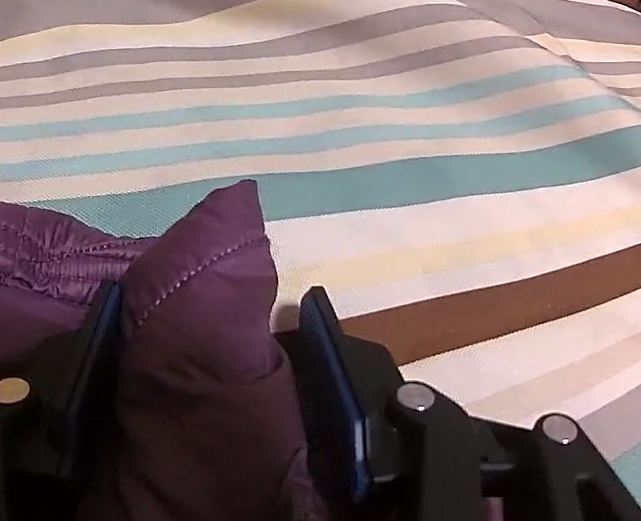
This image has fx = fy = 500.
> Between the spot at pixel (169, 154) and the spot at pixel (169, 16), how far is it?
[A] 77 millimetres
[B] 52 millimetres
A
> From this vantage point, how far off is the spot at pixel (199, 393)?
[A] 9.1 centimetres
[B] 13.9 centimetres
A
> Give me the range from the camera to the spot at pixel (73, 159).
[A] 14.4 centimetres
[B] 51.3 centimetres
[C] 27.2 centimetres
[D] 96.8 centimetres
A
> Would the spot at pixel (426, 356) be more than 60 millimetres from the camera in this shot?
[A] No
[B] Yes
B
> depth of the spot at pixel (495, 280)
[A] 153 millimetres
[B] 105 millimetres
A
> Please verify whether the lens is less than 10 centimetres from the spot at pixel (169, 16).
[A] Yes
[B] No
B
